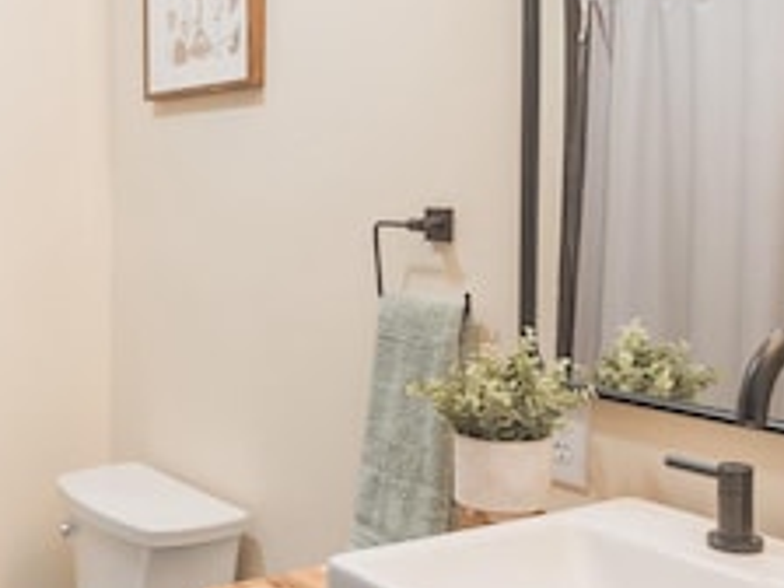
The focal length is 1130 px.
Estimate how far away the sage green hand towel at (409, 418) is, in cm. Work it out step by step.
Endpoints: (417, 289), (395, 542)
Physical size ≈ 34.3 cm
Apparent size = √((417 - 395)² + (542 - 289)²) = 254 px
Depth = focal length × physical size / apparent size = 1130 × 34.3 / 254 = 152.6 cm
